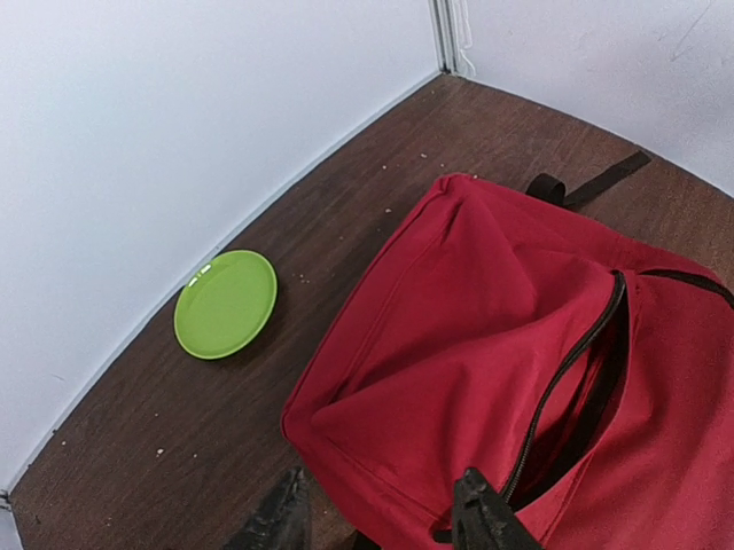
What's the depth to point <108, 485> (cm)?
Approx. 36.6cm.
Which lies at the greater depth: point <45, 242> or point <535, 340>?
Point <45, 242>.
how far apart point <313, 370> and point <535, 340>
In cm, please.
Approx. 17.4cm.
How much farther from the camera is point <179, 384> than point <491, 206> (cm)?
Approx. 10.1cm.
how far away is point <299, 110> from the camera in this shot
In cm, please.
Approx. 52.4cm.
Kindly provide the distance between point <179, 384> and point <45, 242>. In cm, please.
Approx. 24.7cm.
